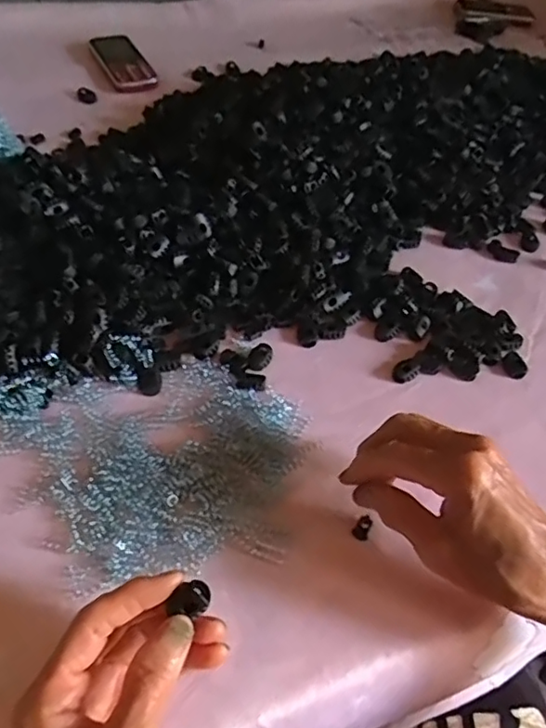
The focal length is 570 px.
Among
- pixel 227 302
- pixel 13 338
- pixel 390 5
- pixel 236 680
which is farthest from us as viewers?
pixel 390 5

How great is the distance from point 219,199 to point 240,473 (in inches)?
9.98

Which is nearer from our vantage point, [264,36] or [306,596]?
[306,596]

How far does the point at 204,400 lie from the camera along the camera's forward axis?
1.334 ft

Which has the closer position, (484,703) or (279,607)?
(279,607)

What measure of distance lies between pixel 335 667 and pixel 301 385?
0.189 metres

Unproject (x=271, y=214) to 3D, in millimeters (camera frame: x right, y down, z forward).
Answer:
(-1, -133, 508)

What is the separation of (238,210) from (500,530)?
0.349 m

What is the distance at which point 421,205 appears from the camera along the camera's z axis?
54.7 cm

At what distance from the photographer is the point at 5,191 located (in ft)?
1.579

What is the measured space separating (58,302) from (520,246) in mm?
425

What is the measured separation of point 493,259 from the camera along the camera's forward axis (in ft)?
1.746

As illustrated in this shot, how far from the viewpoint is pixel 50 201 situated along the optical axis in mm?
477

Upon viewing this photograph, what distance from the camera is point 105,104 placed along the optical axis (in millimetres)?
650

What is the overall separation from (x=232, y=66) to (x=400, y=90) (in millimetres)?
254

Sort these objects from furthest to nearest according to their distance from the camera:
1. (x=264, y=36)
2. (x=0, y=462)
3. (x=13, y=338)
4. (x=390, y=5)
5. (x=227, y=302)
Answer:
(x=390, y=5)
(x=264, y=36)
(x=227, y=302)
(x=13, y=338)
(x=0, y=462)

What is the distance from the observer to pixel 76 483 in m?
0.355

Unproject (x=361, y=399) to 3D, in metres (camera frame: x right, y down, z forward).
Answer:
(0.066, 0.027, 0.423)

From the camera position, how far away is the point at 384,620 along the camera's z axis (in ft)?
1.067

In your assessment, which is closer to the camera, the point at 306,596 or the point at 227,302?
the point at 306,596

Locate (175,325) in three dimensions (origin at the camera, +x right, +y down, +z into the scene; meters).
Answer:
(-0.076, -0.030, 0.441)

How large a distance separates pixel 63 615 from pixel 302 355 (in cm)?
24.0

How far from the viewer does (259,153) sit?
526mm
